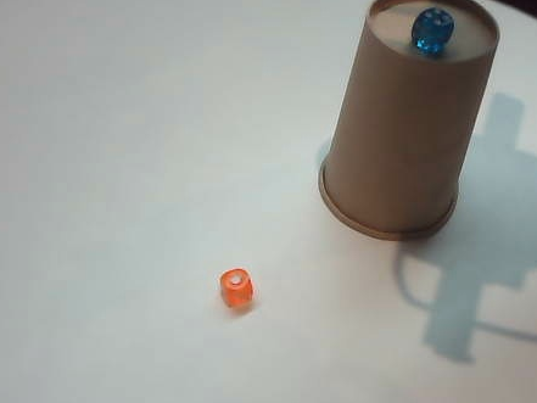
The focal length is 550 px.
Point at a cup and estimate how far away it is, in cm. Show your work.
Pixel: (404, 121)
Edges: (344, 96), (472, 130)
Span in pixels = √((472 - 344)² + (130 - 96)²) = 132 px
Real span ≈ 5.7 cm
Distance from the camera = focal length × real span / span in pixels = 550 × 5.7 / 132 = 23.8 cm
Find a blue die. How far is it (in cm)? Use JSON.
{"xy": [432, 29], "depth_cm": 20.4}
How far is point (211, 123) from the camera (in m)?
0.308
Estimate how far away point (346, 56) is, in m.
0.355
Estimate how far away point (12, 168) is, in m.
0.276
